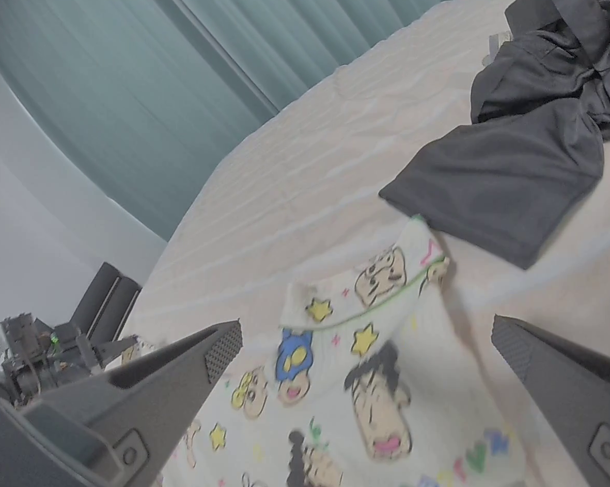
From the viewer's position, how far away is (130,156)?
5.608ft

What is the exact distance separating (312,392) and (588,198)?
22.8cm

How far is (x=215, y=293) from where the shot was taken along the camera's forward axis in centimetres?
41.3

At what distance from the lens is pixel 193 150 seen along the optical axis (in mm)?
1620

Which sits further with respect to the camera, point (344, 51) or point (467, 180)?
point (344, 51)

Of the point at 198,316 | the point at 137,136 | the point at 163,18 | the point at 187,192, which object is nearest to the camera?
the point at 198,316

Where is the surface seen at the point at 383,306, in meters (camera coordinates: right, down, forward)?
(0.052, 0.044, 0.177)

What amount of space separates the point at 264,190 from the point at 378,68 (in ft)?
1.332

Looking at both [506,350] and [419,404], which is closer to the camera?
[506,350]

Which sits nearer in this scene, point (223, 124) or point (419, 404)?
point (419, 404)

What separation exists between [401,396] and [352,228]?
167mm

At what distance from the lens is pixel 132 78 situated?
1.275m

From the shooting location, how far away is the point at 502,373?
107mm

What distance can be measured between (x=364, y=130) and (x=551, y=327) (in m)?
0.358

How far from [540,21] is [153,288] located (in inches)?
36.42

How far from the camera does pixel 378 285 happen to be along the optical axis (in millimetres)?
190

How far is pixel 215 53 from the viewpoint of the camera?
1129 mm

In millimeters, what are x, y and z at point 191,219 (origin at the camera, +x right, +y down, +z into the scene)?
(-395, -73, 913)

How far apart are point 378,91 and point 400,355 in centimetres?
46.6

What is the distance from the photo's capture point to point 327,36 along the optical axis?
98.9 centimetres

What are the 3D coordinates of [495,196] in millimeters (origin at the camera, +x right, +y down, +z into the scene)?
(115, -25, 135)

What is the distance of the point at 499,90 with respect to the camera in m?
0.149

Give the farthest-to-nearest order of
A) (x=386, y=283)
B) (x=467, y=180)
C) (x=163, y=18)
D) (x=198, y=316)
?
(x=163, y=18) > (x=198, y=316) > (x=386, y=283) > (x=467, y=180)
